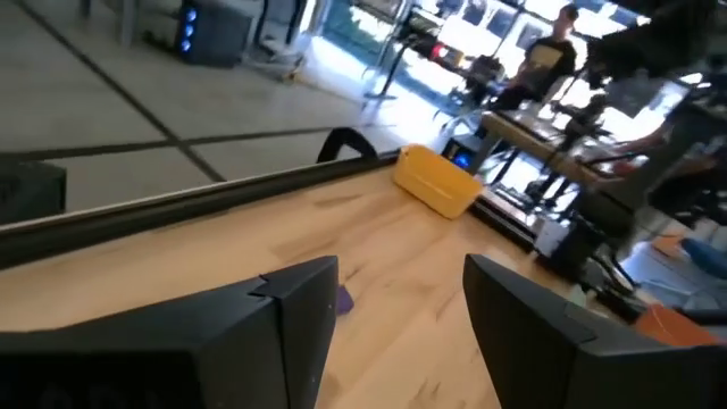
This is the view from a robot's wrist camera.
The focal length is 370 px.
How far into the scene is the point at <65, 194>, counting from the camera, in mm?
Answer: 734 mm.
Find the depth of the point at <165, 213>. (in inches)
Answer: 13.7 in.
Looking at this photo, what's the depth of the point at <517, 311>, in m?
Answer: 0.074 m.
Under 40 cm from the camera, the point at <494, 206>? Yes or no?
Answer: No.
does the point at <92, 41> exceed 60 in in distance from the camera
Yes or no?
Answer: Yes.
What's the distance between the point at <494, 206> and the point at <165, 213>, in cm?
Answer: 57.6 cm.
